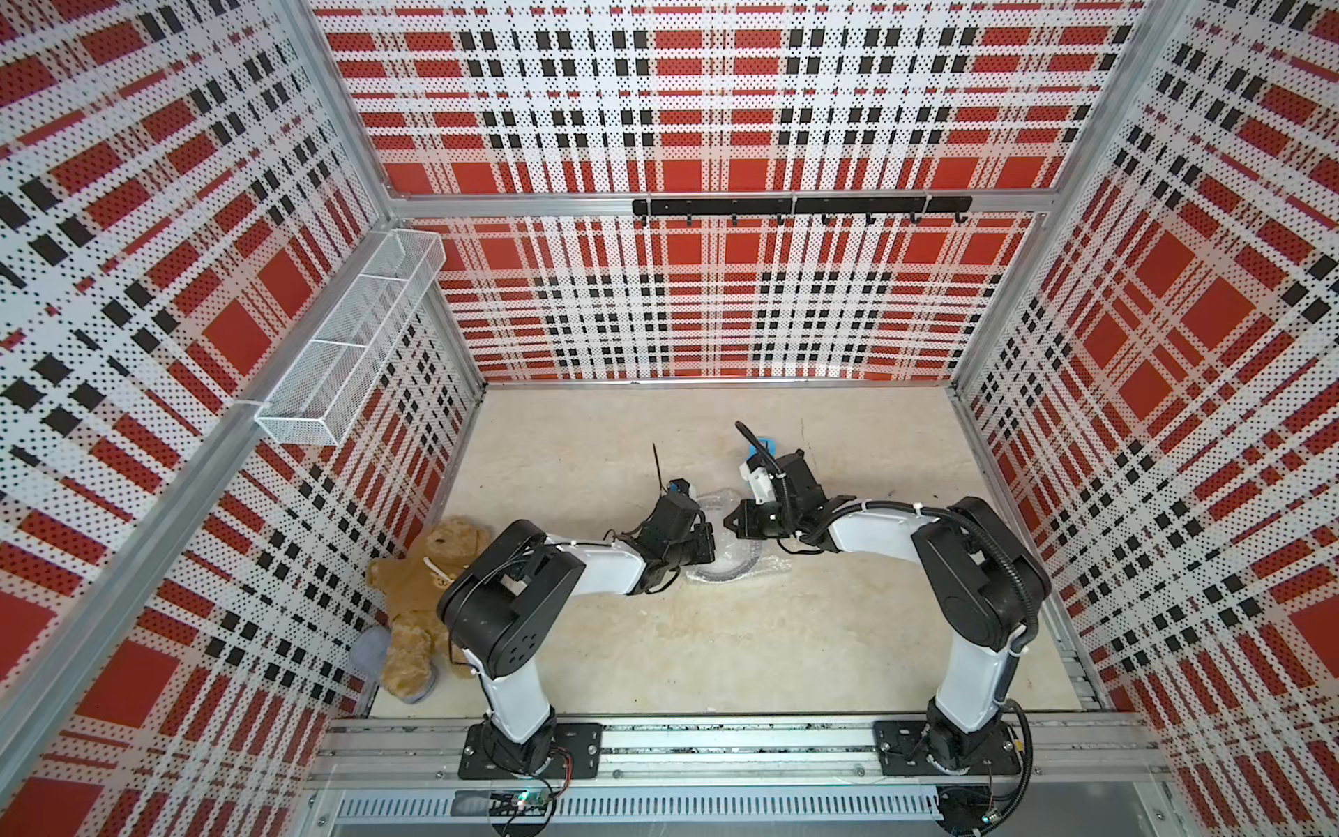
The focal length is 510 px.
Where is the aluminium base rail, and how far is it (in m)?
(712, 771), 0.747 m
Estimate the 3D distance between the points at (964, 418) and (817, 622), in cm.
64.6
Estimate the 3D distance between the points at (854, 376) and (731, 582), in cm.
63.7
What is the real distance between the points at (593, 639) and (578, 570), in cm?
41.5
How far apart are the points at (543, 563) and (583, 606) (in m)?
0.390
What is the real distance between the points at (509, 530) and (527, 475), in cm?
57.0
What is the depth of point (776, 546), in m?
0.848
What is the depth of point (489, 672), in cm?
48.1
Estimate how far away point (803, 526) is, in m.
0.737
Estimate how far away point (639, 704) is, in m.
0.796
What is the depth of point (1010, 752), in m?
0.743
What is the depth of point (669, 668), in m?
0.830
